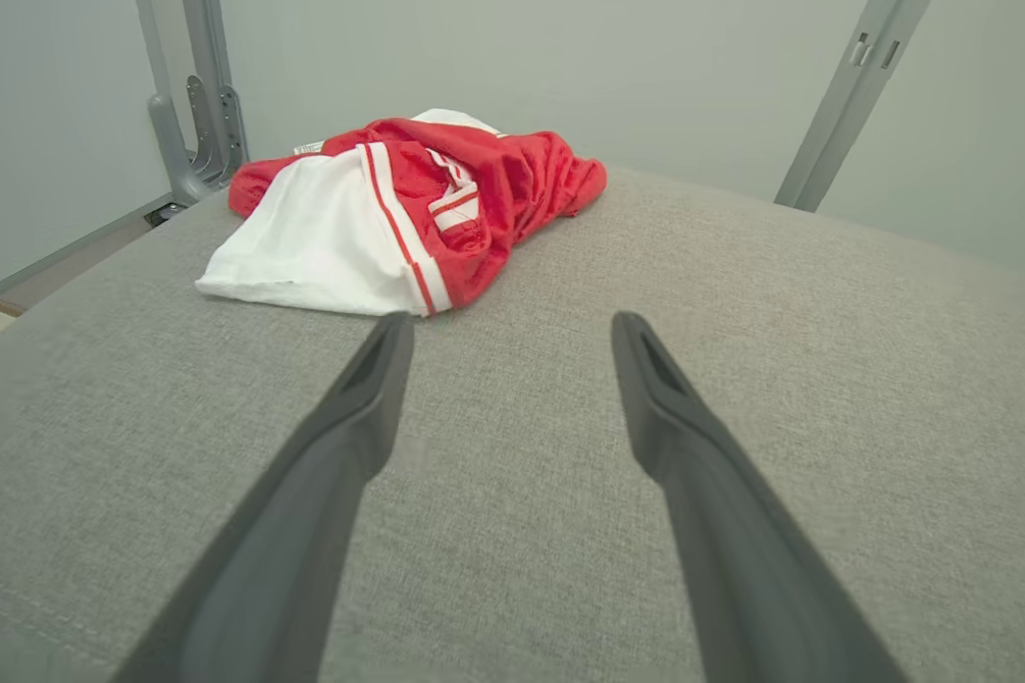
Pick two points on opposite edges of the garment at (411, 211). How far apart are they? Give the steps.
True size ≈ 23.0 cm
Edges: (233, 209), (575, 214)
Size in pixels = √((575 - 233)² + (214 - 209)²) = 342 px
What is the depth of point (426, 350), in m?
0.24
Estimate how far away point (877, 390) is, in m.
0.25
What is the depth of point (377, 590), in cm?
16.5
